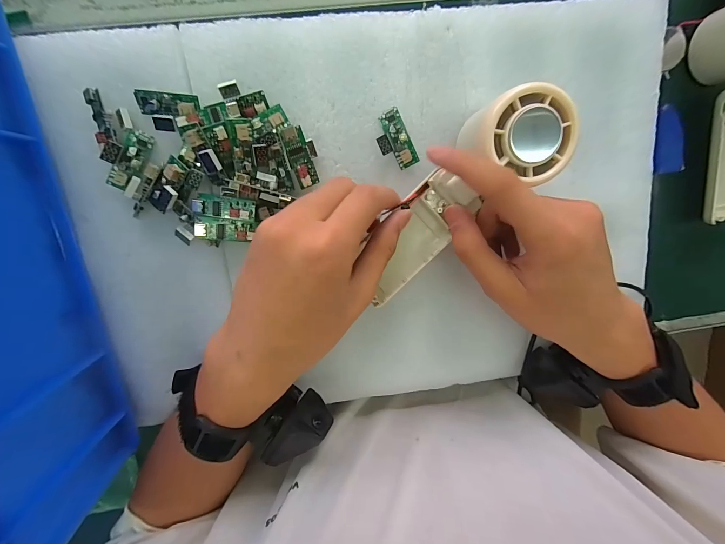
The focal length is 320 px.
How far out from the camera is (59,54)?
0.622ft

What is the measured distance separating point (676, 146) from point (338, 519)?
0.371 metres

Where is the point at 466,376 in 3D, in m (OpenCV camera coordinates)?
(0.087, 0.087, 0.264)

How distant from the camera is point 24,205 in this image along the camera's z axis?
0.624ft

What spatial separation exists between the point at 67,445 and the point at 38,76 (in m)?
0.228

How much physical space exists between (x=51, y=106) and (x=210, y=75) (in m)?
0.099

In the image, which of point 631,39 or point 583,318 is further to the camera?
point 631,39

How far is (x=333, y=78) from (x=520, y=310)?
19.3 centimetres

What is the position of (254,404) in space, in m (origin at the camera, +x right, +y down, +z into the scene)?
(-0.062, 0.076, 0.182)

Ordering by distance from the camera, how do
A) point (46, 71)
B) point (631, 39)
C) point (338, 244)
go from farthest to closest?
point (631, 39)
point (46, 71)
point (338, 244)

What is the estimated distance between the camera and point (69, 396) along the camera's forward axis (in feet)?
0.671

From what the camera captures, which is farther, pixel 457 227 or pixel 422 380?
pixel 422 380

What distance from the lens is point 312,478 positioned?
219 mm

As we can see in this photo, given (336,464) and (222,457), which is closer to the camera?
(222,457)

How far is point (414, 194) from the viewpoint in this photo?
20.9cm

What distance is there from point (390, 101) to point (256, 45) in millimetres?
91

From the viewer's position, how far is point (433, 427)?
24.8 centimetres

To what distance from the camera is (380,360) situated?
26.3 cm

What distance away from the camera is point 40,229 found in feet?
0.652

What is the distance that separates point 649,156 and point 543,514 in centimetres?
26.5

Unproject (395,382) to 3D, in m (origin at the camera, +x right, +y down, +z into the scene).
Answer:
(0.028, 0.093, 0.266)

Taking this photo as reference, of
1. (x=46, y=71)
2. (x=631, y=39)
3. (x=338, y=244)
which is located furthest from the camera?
(x=631, y=39)

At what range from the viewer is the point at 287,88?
0.206 metres
